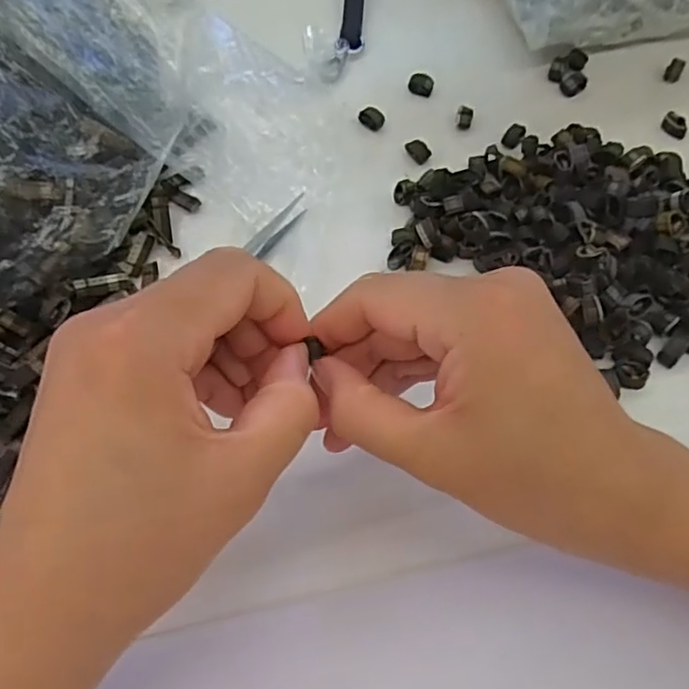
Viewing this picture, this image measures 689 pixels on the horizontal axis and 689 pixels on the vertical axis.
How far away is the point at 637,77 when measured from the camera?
43.1 centimetres

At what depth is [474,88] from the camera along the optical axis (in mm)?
431

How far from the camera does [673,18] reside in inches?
16.81

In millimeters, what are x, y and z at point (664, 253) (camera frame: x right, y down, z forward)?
(172, -49, 328)

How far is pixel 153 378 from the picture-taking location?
0.585 ft

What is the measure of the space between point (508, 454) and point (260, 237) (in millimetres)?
221

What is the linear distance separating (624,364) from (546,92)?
218 mm

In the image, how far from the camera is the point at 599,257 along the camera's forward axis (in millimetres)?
333

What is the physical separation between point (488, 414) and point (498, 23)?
0.386 meters

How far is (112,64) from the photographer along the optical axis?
13.90 inches

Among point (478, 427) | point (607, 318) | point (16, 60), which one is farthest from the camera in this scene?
point (16, 60)

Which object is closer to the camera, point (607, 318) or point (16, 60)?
point (607, 318)

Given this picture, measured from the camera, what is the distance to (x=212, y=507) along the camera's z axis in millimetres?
183

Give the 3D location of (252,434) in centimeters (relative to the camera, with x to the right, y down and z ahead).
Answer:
(-3.0, 2.9, 20.0)

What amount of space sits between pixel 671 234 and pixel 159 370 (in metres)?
0.286

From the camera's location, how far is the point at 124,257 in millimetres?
365

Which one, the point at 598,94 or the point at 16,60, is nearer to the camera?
the point at 16,60

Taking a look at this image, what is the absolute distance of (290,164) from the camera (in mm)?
391

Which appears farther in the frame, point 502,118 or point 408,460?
point 502,118

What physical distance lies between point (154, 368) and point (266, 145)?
249 millimetres

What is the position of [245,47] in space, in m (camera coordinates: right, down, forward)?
(-0.061, -0.183, 0.376)

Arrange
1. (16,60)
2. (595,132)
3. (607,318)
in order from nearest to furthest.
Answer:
(607,318)
(16,60)
(595,132)

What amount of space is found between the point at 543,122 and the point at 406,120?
0.303 feet
